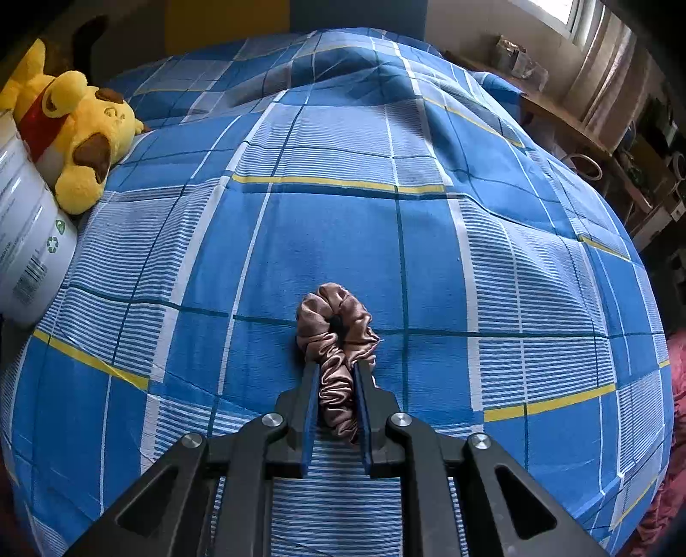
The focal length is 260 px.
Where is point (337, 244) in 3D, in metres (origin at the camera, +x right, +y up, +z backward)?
(0.000, 0.034, -0.160)

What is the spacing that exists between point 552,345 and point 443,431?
10.3cm

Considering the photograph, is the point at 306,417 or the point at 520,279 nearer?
the point at 306,417

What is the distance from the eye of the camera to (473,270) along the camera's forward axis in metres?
0.155

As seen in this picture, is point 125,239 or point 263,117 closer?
point 125,239

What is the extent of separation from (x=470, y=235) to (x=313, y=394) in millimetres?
147

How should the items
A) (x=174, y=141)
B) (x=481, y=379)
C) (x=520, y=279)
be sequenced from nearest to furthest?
(x=481, y=379), (x=520, y=279), (x=174, y=141)

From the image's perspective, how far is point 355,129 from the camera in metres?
0.221

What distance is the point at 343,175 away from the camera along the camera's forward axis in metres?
0.188

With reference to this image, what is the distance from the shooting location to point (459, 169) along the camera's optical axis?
20.3cm

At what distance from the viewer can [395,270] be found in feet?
0.502

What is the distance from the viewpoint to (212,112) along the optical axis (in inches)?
12.05

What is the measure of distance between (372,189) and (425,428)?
16.3 cm

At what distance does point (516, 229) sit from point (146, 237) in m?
0.289

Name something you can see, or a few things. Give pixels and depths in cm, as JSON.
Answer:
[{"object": "brown satin scrunchie", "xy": [337, 343], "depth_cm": 12.5}, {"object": "blue checked bedspread", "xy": [343, 223], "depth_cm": 16.7}]

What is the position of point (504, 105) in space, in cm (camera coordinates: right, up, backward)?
(40.8, 47.0, -40.8)

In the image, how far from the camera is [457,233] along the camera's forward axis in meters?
0.165

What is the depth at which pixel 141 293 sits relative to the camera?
0.440ft
